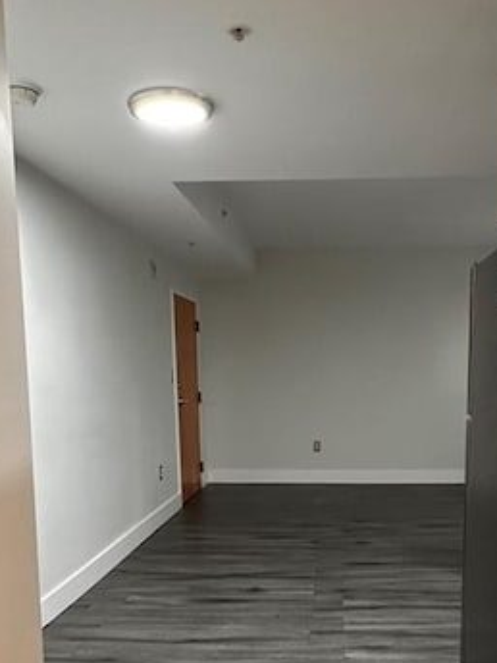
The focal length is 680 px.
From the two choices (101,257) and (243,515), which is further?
(243,515)

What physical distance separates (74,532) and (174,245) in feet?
9.03

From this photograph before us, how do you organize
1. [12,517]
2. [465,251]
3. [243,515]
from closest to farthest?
[12,517]
[243,515]
[465,251]

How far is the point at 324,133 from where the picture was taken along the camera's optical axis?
3087mm

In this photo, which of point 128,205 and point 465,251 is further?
point 465,251

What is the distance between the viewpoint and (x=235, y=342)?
7.79 m

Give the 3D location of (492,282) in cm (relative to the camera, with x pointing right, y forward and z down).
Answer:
(83, 230, -15)

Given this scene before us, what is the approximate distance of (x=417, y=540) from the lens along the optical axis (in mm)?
4978

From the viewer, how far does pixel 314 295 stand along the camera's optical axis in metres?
7.70

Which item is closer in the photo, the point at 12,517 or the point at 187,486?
the point at 12,517

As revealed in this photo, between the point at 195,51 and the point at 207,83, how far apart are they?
0.24m

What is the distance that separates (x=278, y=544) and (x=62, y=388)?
6.78 feet

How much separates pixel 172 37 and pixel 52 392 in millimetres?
2142

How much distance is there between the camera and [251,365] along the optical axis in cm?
776

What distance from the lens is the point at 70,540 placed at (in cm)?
391

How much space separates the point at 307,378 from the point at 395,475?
1.48 meters

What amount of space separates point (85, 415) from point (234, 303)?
369cm

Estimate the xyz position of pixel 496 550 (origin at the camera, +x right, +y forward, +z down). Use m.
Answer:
(0.83, 2.11, 0.73)

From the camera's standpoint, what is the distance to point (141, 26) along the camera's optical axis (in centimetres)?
226

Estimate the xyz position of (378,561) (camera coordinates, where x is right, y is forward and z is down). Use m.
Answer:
(0.91, 4.47, 1.61)

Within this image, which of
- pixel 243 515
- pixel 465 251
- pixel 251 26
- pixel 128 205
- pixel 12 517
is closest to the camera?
pixel 12 517

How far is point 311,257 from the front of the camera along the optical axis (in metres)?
7.75

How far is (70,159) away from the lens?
3580mm
